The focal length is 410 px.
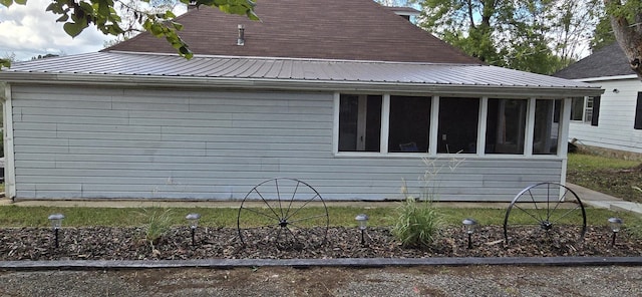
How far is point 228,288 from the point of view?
3.48m

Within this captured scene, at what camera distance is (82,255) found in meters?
4.07

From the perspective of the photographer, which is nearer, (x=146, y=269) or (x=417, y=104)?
(x=146, y=269)

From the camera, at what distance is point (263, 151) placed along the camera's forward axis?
7.23m

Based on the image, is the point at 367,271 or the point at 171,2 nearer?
the point at 367,271

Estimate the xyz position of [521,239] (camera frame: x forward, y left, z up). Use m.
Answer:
(4.81, -2.34, -1.06)

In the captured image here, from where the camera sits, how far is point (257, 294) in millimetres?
3383

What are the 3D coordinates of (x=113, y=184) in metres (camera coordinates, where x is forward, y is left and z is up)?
(7.06, 3.55, -0.61)

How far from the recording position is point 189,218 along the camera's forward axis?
4438mm

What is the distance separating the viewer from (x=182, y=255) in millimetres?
4102

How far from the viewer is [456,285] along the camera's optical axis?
3.61 meters

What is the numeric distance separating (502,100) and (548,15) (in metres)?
8.19

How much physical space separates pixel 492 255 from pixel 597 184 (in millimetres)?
6778

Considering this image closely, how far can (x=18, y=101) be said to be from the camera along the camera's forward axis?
6688 millimetres

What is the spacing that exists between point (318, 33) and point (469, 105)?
198 inches

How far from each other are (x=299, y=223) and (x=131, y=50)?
674 cm

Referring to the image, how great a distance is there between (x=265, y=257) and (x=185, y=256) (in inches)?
31.1

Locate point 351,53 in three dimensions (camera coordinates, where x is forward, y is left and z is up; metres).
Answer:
(10.62, -0.79, 2.45)

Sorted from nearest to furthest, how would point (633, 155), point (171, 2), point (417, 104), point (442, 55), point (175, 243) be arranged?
point (175, 243) → point (417, 104) → point (442, 55) → point (633, 155) → point (171, 2)

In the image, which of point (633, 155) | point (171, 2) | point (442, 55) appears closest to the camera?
point (442, 55)

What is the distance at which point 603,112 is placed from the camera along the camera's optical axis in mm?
14734

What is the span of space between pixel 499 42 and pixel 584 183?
1241cm

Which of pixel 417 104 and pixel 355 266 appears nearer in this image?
pixel 355 266
